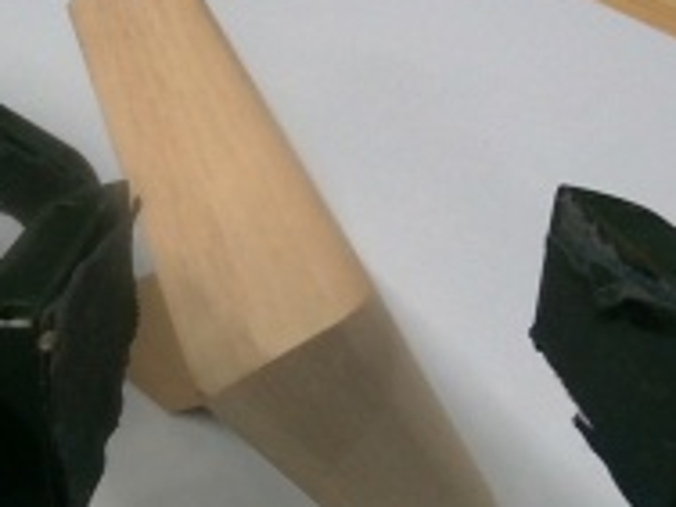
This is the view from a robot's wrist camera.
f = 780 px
**What's the camera's distance to the spot at (271, 59) (millimetres)? Roughly is fine. Number only.**
368

**What's the camera's distance to the spot at (160, 354) (millimetres)? Roughly is fine. Number only.**
243

**What's the camera's distance to the spot at (257, 174) (millimetres)? Roughly is fine. Number only.**
132

**What's the camera's distance to the spot at (400, 436) (millimetres)? Roughly is fine. Number only.**
142

**What's the camera's distance to the spot at (156, 501) (millimetres)? Roughly is fine. Number only.**
216

